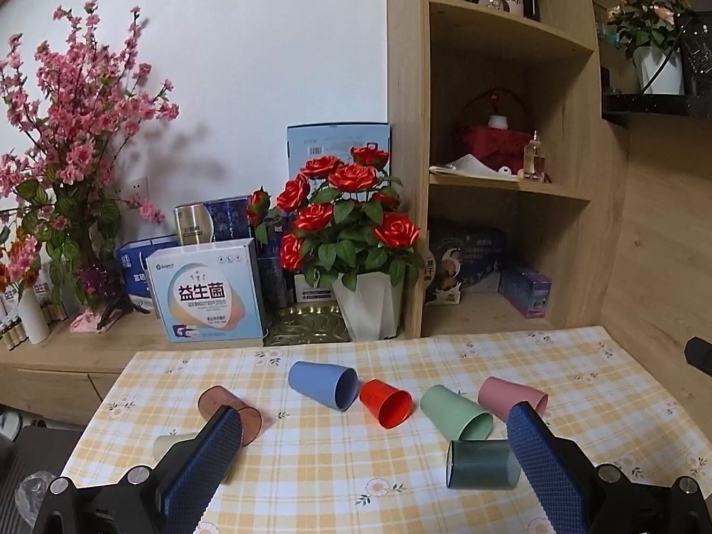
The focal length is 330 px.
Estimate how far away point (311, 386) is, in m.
0.518
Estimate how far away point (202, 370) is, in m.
0.608
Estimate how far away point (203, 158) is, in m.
0.811
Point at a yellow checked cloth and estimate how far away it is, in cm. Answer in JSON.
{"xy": [337, 529], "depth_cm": 33.3}
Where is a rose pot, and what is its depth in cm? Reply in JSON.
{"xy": [370, 309], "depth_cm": 69.3}
